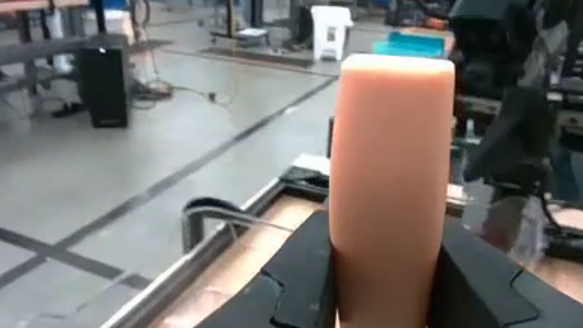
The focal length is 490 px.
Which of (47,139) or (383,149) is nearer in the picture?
(383,149)

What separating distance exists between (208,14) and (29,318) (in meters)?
4.90

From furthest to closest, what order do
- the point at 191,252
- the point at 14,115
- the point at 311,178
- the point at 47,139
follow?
the point at 14,115 → the point at 47,139 → the point at 311,178 → the point at 191,252

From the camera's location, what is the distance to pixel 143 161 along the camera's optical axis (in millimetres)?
3144

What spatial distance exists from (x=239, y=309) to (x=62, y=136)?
3.75m

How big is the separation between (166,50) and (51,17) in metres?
1.80

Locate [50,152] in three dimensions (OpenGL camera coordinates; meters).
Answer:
(-1.527, 0.075, -3.224)

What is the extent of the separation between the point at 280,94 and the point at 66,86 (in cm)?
181.4

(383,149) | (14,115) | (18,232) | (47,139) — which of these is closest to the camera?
(383,149)

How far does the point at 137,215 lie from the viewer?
2.54 metres

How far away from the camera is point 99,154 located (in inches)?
126.92

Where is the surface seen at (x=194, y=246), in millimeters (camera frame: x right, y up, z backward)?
(-135, -115, -704)

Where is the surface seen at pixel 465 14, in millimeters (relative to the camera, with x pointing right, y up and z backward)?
(131, 113, -353)

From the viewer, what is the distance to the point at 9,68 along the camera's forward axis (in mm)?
4138

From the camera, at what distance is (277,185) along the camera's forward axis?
0.86 meters

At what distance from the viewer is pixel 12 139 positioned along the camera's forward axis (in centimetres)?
341.1

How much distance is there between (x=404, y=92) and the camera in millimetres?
76

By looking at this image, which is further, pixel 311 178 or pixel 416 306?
pixel 311 178

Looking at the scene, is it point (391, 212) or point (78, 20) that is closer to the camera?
point (391, 212)

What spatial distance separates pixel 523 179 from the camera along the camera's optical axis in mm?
648

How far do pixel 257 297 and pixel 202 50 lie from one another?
6021 mm

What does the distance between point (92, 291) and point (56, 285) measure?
15.4 cm

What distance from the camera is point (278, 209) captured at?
81.1cm
